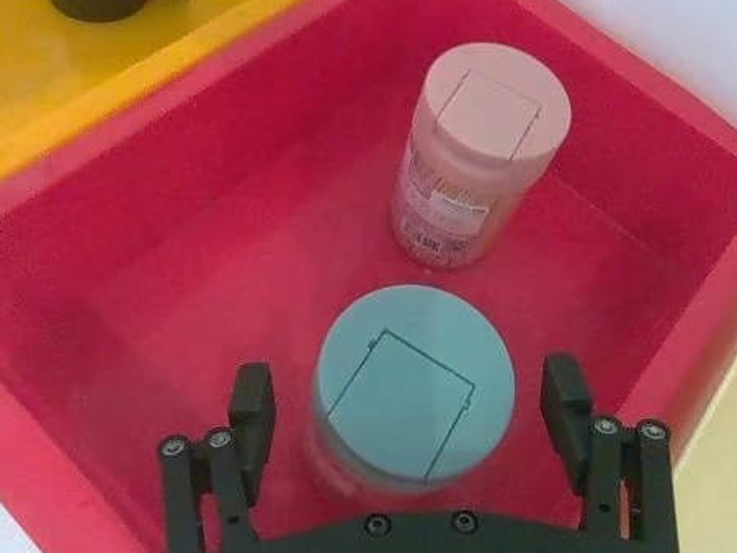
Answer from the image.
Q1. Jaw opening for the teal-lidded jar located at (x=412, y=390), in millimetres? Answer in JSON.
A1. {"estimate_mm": 50}

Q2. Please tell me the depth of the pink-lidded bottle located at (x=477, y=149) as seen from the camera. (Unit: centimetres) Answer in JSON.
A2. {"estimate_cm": 19.9}

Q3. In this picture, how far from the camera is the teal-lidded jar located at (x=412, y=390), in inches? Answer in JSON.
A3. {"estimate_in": 6.1}

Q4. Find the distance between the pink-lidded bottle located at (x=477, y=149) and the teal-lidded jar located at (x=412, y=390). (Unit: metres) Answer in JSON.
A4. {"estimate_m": 0.081}

